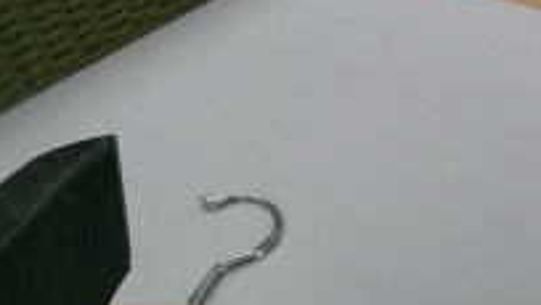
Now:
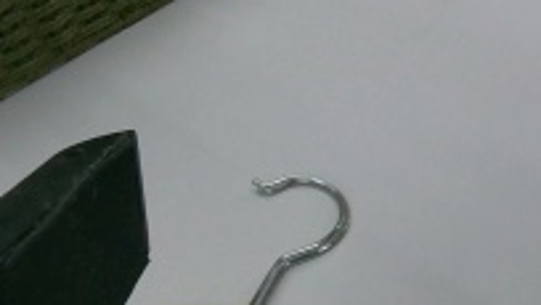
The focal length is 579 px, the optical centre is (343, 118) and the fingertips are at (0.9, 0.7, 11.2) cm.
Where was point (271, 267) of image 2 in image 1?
[209, 271]
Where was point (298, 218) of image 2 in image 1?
[236, 229]
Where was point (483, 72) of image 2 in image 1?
[415, 103]
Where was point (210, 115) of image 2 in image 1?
[165, 140]
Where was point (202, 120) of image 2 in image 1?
[158, 145]
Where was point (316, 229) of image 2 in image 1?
[252, 238]
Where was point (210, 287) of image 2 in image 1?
[155, 289]
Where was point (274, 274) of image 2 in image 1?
[212, 277]
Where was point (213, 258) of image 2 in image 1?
[159, 264]
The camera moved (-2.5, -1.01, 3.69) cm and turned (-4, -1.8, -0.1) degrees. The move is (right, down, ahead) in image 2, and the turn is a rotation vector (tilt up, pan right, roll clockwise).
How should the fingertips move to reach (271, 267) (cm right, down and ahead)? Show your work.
In image 1: (209, 271)
Lens distortion: small
With the camera's turn undone = (209, 271) rotated by (4, 1.8, 0.1) degrees = (230, 227)
Disparity in x = 230 - 271 = -41 px
Pixels from centre = 230 - 343 = -113 px
Depth = (focal length * move right - pixels from centre * move ahead) / disparity = (579 * (-2.5) - (-113) * 3.69) / (-41) = (-1447.5 - (-416.97)) / (-41) = -1030.53 / (-41) = 25.1 cm
Right of the camera = (x - centre x) * depth / focal length = (271 - 343) * 25.1 / 579 = -3.1 cm
Down from the camera = (y - centre y) * depth / focal length = (267 - 118) * 25.1 / 579 = 6.5 cm
Offset = (right, down, depth) - fingertips = (-3.1, 6.5, 25.1) - (0.9, 0.7, 11.2) = (-4.0, 5.8, 13.9) cm
Is that point where the fingertips would close? no
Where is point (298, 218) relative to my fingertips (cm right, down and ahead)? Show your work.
In image 1: (236, 229)
Lens distortion: small
With the camera's turn undone = (236, 229) rotated by (4, 1.8, 0.1) degrees = (256, 187)
Disparity in x = 256 - 298 = -42 px
Pixels from centre = 256 - 343 = -87 px
Depth = (focal length * move right - pixels from centre * move ahead) / disparity = (579 * (-2.5) - (-87) * 3.69) / (-42) = (-1447.5 - (-321.03)) / (-42) = -1126.47 / (-42) = 26.8 cm
Right of the camera = (x - centre x) * depth / focal length = (298 - 343) * 26.8 / 579 = -2.1 cm
Down from the camera = (y - centre y) * depth / focal length = (218 - 118) * 26.8 / 579 = 4.6 cm
Offset = (right, down, depth) - fingertips = (-2.1, 4.6, 26.8) - (0.9, 0.7, 11.2) = (-3.0, 3.9, 15.6) cm
Is that point where the fingertips would close? no
